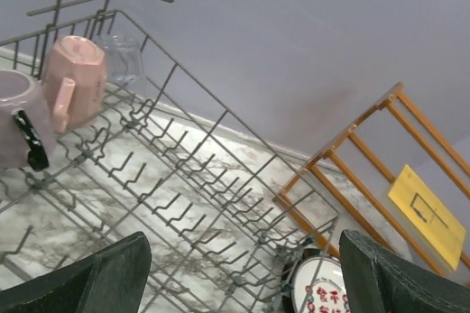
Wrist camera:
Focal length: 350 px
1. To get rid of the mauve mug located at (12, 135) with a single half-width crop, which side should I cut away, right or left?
Left.
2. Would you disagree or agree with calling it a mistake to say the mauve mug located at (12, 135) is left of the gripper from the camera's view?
Disagree.
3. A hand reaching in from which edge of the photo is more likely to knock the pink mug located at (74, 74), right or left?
Left.
